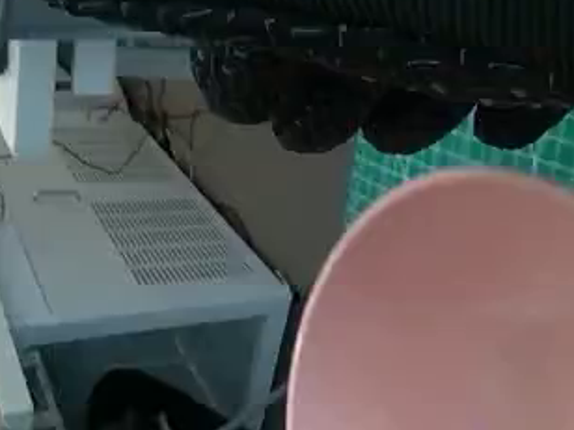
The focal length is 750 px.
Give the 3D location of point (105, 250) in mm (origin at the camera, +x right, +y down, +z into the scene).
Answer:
(-423, 83, 1766)

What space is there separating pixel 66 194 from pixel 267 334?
67.1 centimetres

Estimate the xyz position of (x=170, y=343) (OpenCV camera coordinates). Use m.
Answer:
(-0.259, 0.288, 1.684)

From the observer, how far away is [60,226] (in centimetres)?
184.5

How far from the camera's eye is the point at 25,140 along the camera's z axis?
97.8 centimetres

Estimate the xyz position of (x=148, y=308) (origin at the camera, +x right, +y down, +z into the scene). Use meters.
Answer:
(-0.290, 0.195, 1.578)

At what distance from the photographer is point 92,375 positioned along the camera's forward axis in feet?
5.322

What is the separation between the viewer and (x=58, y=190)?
200.1 centimetres

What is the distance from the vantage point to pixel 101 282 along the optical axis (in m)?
1.643

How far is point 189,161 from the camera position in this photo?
222.1 cm

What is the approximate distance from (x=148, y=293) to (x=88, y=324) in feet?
0.520

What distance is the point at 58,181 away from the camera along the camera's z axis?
2057 mm

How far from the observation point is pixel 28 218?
1.851 meters

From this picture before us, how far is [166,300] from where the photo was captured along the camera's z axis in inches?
63.60
